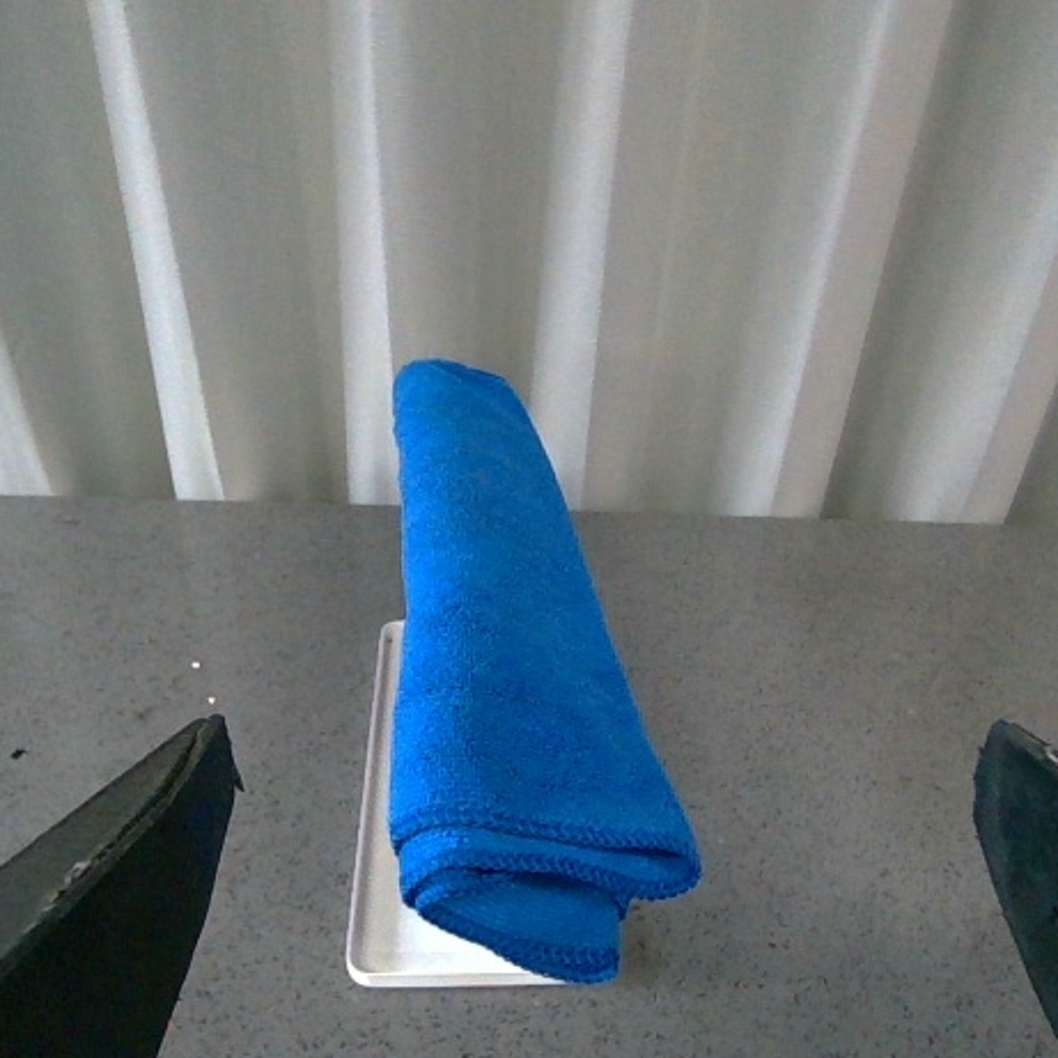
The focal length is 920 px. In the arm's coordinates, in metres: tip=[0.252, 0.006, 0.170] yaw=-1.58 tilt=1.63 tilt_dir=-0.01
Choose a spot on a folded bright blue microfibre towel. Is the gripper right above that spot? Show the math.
Folded bright blue microfibre towel: at (515, 689)
Going straight down, the gripper lands: below the image
Gap right in the image ≈ -0.004 m
Gap up in the image ≈ 0.183 m
Image right, in the arm's axes = (cos(yaw), sin(yaw)) = (cos(-1.58), sin(-1.58)) = (-0.009, -1.000)
Image up, in the arm's axes = (-sin(yaw), cos(yaw)) = (1.000, -0.009)
Move = gap right × image right + gap up × image up = -0.004 × (-0.009, -1.000) + 0.183 × (1.000, -0.009) = (0.183, 0.002) m
Target = tip + move = (0.252, 0.006) + (0.183, 0.002) = (0.435, 0.008) m
Distance to move = √(0.183² + 0.002²) = 0.183 m
Lined up (within 0.02 m)? 0.183 ≥ 0.02, so no
